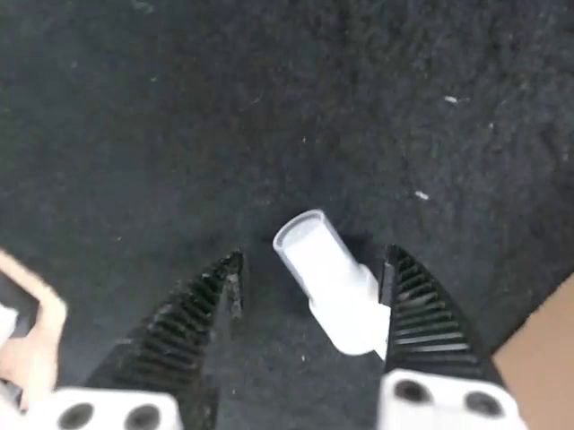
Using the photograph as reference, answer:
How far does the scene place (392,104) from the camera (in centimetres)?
11.4

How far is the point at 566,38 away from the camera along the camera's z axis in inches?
4.20

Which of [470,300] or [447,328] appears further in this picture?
[470,300]

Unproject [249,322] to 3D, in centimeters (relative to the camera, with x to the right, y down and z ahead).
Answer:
(-1.2, 4.2, 15.0)

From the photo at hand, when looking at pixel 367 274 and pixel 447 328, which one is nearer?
pixel 447 328

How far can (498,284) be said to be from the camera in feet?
0.47

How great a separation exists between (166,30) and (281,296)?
0.09m

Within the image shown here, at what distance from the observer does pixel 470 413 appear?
0.240 feet

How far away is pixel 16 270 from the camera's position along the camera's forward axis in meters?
0.14

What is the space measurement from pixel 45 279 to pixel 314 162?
0.10m

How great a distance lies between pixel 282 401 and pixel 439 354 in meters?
0.10

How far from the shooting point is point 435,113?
0.378 ft

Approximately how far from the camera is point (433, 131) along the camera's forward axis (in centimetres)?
11.8

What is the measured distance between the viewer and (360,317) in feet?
0.42

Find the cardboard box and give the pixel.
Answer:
(543,358)

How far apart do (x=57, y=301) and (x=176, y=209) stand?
0.06 meters

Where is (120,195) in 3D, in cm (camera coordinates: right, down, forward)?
(-5.0, -0.4, 12.7)

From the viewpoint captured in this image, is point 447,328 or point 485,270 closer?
point 447,328
